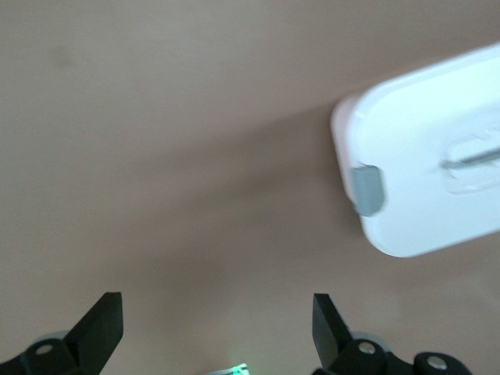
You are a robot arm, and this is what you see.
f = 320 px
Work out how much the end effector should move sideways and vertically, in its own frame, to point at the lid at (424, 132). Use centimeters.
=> right by 22.8 cm / up by 9.7 cm
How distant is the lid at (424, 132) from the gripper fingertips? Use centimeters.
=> 33.4 cm
